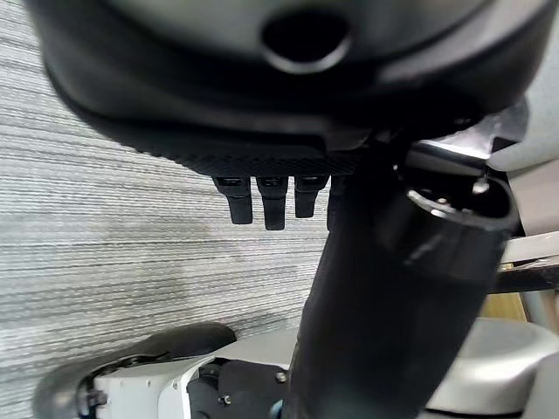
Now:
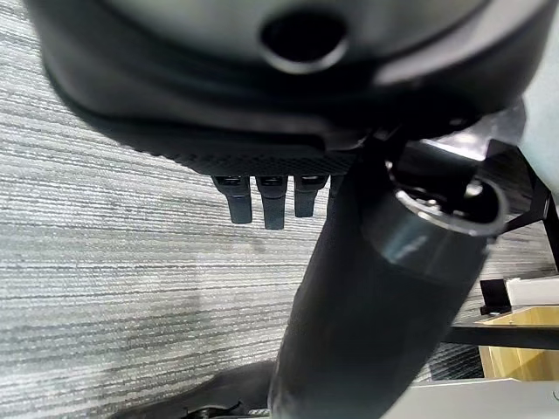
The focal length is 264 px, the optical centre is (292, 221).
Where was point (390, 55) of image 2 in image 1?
on the gripper
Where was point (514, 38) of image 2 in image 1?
on the gripper
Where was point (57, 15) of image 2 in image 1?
on the gripper
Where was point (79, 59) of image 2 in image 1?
on the gripper
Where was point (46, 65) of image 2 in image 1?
on the gripper
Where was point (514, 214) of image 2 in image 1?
hidden
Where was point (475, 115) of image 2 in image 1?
on the gripper
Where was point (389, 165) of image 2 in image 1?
on the gripper
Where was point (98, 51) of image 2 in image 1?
on the gripper
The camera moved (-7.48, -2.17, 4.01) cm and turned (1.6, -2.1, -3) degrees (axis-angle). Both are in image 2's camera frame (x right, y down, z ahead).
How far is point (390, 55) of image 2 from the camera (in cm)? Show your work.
In image 1: it moves with the camera, so can't triangulate
Depth ≈ 4.6 cm
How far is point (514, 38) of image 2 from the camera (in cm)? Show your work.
In image 1: it moves with the camera, so can't triangulate
Depth ≈ 4.5 cm
